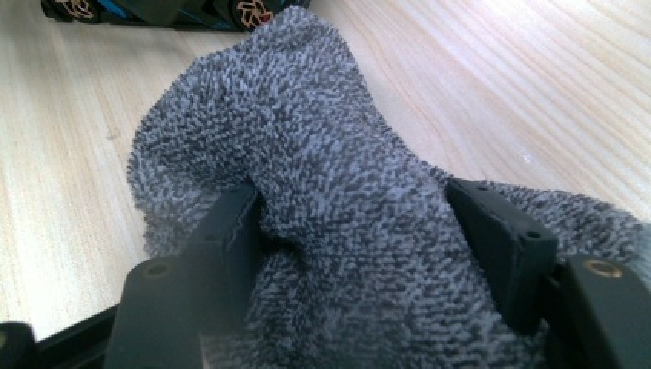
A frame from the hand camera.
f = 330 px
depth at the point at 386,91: 140mm
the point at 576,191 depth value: 116mm
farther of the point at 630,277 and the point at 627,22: The point at 627,22
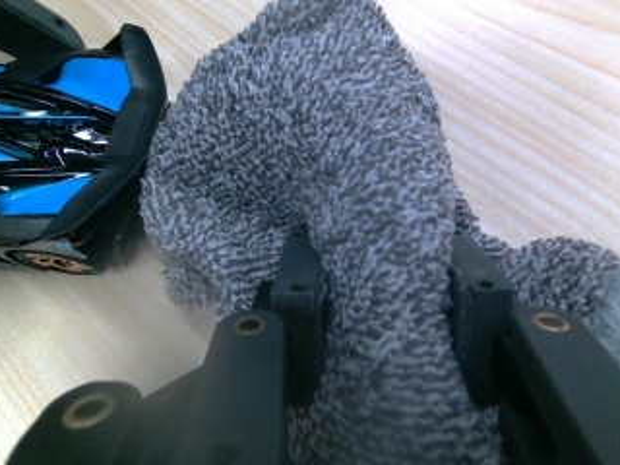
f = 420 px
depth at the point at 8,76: 132mm
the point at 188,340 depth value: 119mm
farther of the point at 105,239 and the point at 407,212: The point at 105,239
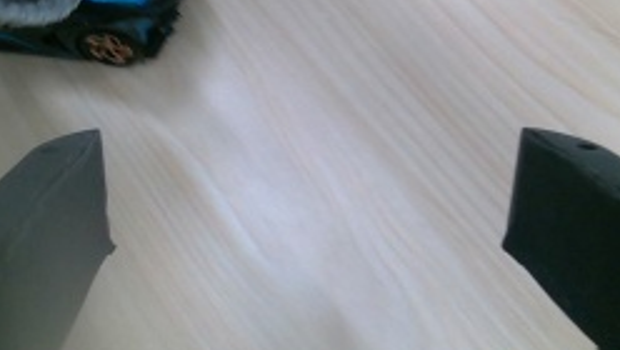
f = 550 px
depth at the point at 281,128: 198mm
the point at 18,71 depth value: 193mm
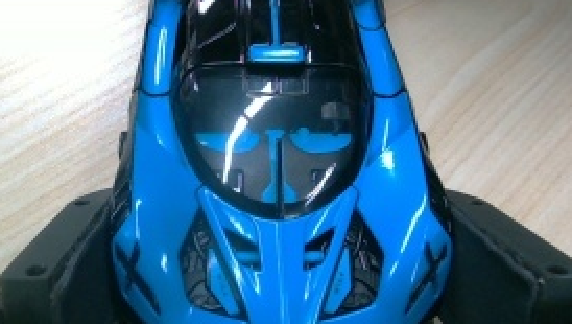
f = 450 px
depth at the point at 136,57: 139mm
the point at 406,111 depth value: 93mm
